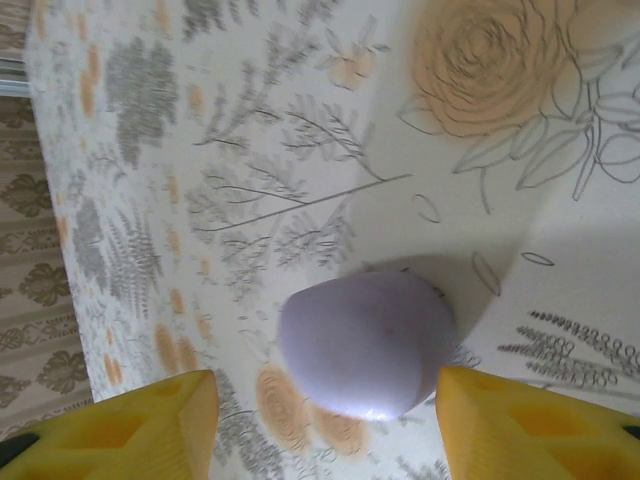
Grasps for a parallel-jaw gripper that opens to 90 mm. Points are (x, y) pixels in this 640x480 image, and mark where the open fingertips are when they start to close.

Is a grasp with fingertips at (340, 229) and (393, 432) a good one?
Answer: Yes

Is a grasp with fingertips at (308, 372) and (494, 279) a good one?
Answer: Yes

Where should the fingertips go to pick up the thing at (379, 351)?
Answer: [[348, 238], [403, 425]]

